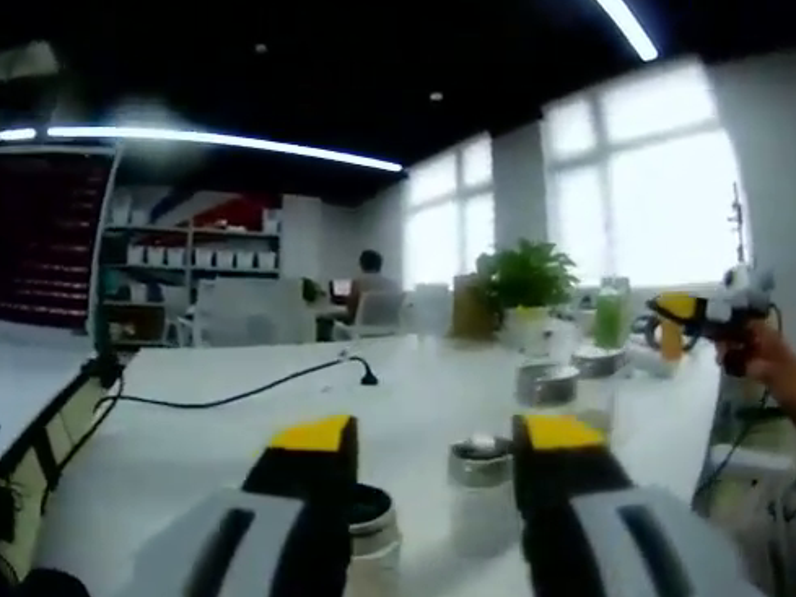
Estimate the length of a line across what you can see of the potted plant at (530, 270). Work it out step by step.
Physical span ≈ 32.1 cm
Edge pixels: (492, 311), (554, 245)
Span in the image = √((554 − 492)² + (311 − 245)²) = 91 px
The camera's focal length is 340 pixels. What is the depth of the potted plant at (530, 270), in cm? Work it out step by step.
Depth = focal length × physical span / span in the image = 340 × 32.1 / 91 = 119.9 cm
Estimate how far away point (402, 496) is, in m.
0.263
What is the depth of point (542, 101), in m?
2.972
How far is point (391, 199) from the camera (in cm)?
524.2
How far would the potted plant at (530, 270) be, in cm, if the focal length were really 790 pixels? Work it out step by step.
Depth = focal length × physical span / span in the image = 790 × 32.1 / 91 = 278.7 cm
